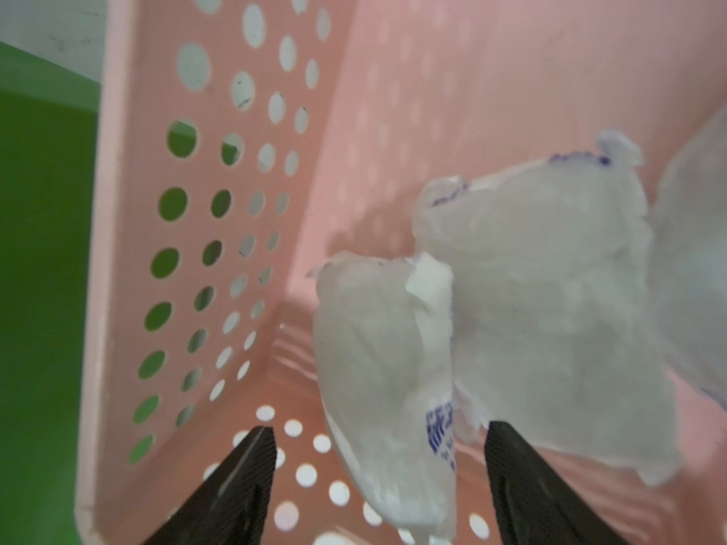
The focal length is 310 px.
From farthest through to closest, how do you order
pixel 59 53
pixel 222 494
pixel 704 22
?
1. pixel 59 53
2. pixel 704 22
3. pixel 222 494

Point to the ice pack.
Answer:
(385,378)

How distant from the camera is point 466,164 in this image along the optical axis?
119 millimetres

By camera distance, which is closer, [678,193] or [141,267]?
[141,267]

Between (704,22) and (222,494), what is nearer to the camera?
(222,494)

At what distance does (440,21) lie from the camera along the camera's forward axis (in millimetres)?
111

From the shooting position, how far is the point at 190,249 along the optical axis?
0.285 ft

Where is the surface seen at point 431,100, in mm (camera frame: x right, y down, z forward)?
(27, -63, 118)

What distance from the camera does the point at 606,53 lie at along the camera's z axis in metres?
0.100

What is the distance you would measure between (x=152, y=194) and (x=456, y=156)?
10.2 centimetres

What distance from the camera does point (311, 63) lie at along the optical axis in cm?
10.6

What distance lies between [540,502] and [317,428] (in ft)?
0.330

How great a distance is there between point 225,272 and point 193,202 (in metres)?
0.028

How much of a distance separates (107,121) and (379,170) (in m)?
0.090

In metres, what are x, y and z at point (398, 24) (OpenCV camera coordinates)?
(0.014, -0.090, 0.116)

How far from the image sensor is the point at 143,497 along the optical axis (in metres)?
0.104

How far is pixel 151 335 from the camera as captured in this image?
86mm

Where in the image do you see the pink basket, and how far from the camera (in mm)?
[125, 284], 72 mm

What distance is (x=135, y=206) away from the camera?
68mm
